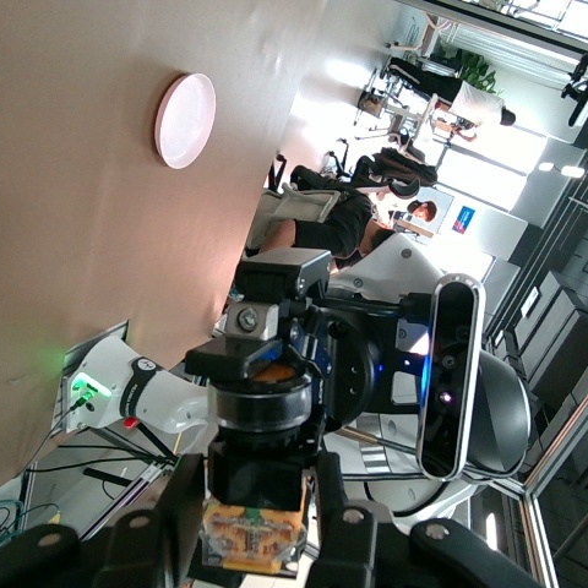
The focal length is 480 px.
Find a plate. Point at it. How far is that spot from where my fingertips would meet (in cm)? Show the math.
Where the fingertips would meet: at (259, 478), depth ≈ 16.4 cm
Plate: at (185, 113), depth ≈ 90.9 cm
Forward = object depth - fingertip depth = 90.9 - 16.4 = 74.5 cm
Right of the fingertips ≈ -18.9 cm
Down from the fingertips ≈ -42.0 cm
Distance = sqrt(forward^2 + right^2 + down^2) = sqrt(74.5^2 + (-18.9)^2 + (-42.0)^2) = 87.6 cm
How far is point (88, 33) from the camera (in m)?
0.631
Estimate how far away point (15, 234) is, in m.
0.668
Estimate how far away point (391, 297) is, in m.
0.303
